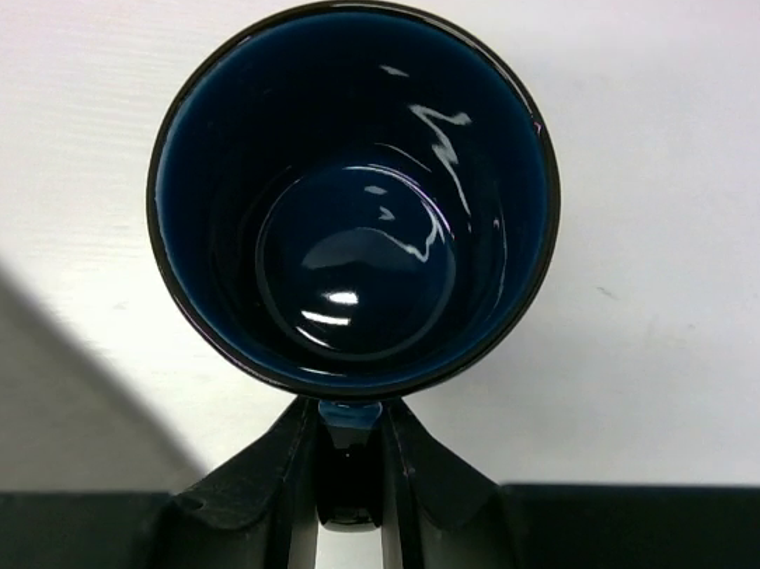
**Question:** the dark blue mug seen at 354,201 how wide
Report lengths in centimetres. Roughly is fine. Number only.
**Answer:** 9

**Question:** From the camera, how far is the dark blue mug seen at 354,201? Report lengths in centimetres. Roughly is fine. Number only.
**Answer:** 17

